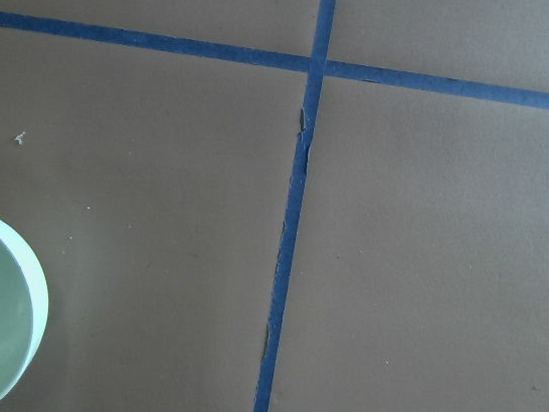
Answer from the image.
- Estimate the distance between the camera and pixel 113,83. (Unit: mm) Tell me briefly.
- Maybe 312 mm.
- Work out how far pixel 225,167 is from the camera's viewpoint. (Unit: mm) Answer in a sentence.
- It's roughly 316 mm from the lens.
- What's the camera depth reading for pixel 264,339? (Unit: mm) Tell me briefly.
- Maybe 327 mm.
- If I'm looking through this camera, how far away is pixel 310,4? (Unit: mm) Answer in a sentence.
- I'd estimate 305 mm.
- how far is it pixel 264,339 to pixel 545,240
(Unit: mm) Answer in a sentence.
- It's about 204 mm.
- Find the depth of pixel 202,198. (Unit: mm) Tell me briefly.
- Maybe 318 mm.
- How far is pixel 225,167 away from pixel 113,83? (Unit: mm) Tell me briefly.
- Roughly 94 mm.
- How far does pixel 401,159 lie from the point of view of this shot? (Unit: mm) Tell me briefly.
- Depth: 314 mm.
